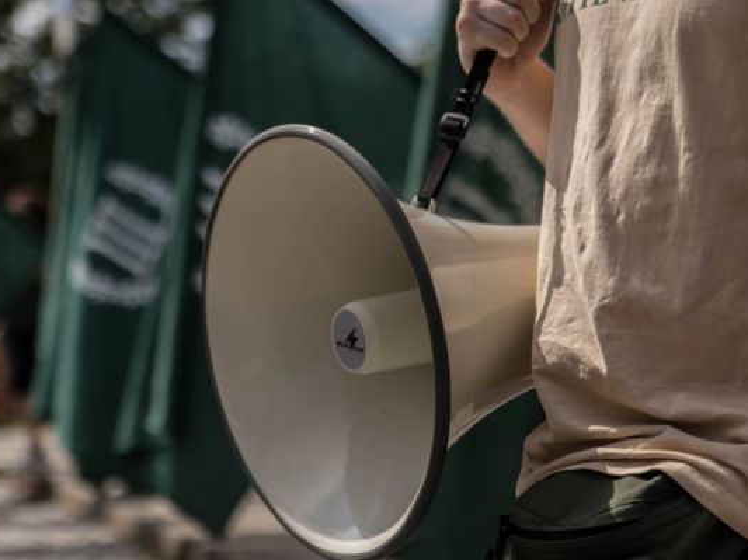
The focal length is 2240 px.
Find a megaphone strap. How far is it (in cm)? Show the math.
Location: (455, 128)
Endpoints: (421, 208), (487, 49)
Span in pixels = sqrt((487 - 421)^2 + (208 - 49)^2) = 172 px
Real span ≈ 11.6 cm
Depth = focal length * real span / span in pixels = 2240 * 11.6 / 172 = 151.1 cm
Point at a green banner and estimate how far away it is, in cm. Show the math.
Location: (111, 240)
Endpoints: (86, 476), (128, 30)
Span in pixels = sqrt((128 - 86)^2 + (476 - 30)^2) = 448 px
Real span ≈ 87.1 cm
Depth = focal length * real span / span in pixels = 2240 * 87.1 / 448 = 435.5 cm
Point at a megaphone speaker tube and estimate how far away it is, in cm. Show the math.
Location: (381, 333)
Endpoints: (331, 344), (424, 324)
Span in pixels = sqrt((424 - 331)^2 + (344 - 324)^2) = 95 px
Real span ≈ 6.3 cm
Depth = focal length * real span / span in pixels = 2240 * 6.3 / 95 = 148.5 cm
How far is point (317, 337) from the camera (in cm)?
158.6
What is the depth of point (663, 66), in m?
1.34
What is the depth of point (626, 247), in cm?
134.6
